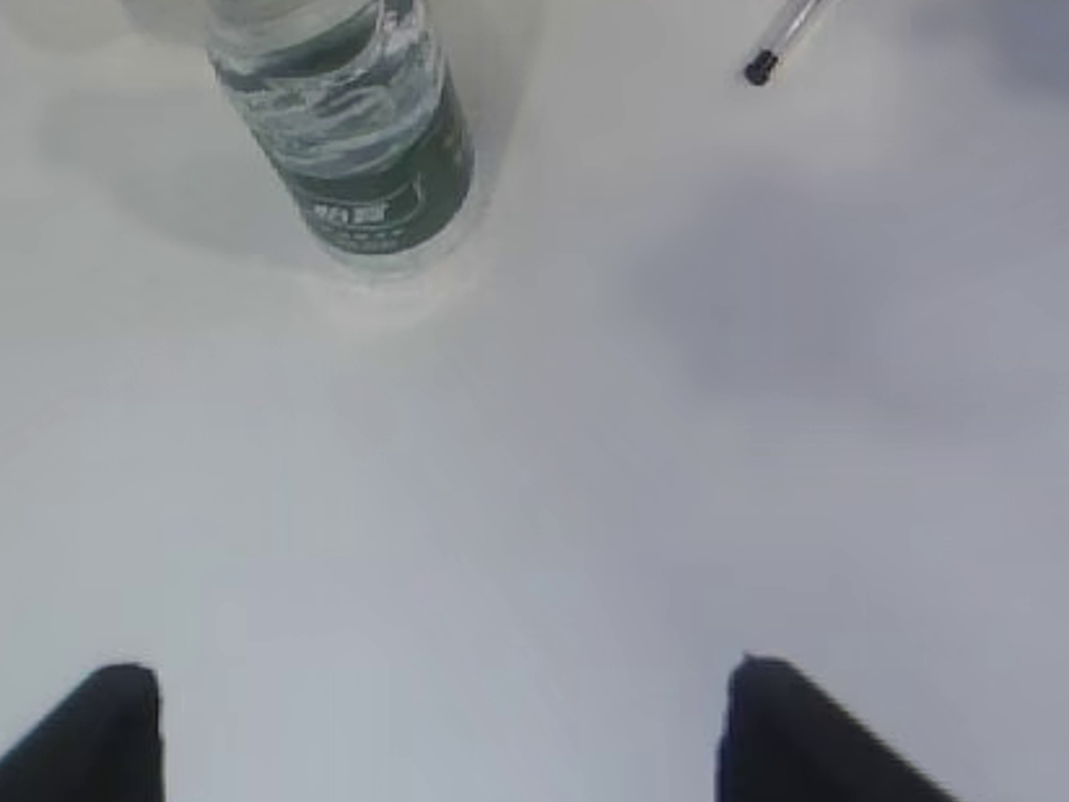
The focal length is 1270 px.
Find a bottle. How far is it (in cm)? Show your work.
Pixel: (328, 58)
Edges: (222, 81), (424, 5)
Span in pixels = √((424 - 222)² + (81 - 5)²) = 216 px
True span ≈ 5.4 cm
Distance = focal length · true span / span in pixels = 1270 · 5.4 / 216 = 31.8 cm
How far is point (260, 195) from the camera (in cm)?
44.7
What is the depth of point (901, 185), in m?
0.407
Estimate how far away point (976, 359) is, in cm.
38.7
